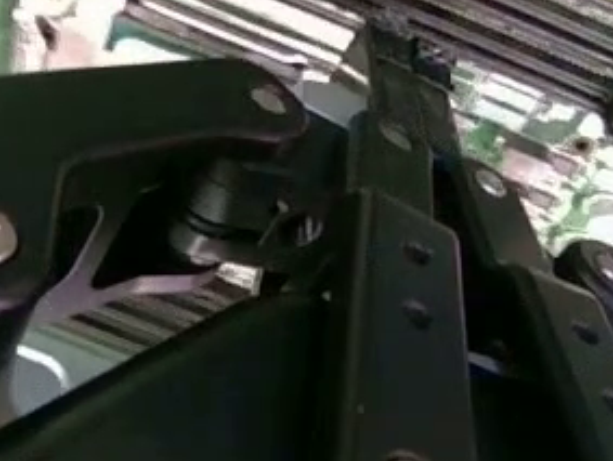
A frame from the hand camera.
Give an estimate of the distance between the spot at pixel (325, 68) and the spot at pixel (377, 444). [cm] about 11.9 centimetres
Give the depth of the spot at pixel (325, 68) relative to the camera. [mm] about 175 millimetres
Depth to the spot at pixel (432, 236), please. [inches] about 3.7 inches
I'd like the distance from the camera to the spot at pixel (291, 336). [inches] about 3.3 inches
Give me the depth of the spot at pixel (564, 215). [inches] about 7.5 inches
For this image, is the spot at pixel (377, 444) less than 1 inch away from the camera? no
